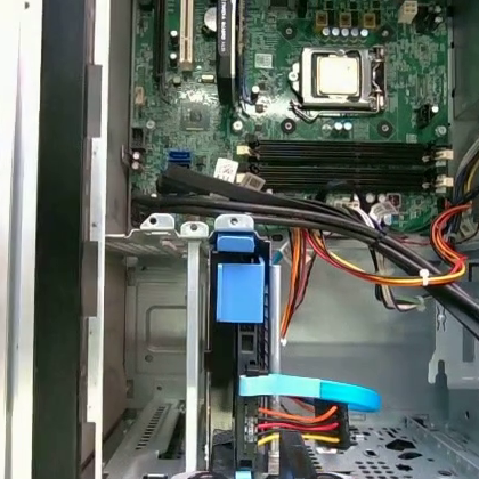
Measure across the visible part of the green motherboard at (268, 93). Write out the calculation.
Actual size ≈ 24.5 cm
Edges: (132, 93), (448, 93)
Size in the image = 448 − 132 = 316 px
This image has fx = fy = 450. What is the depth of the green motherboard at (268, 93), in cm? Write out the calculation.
Distance from the camera = focal length × actual size / size in the image = 450 × 24.5 / 316 = 34.9 cm
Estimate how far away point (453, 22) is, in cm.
35.8
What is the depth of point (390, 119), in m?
0.347
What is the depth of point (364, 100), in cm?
34.3
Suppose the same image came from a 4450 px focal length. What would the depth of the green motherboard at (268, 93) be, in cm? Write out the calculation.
Distance from the camera = focal length × actual size / size in the image = 4450 × 24.5 / 316 = 345.0 cm
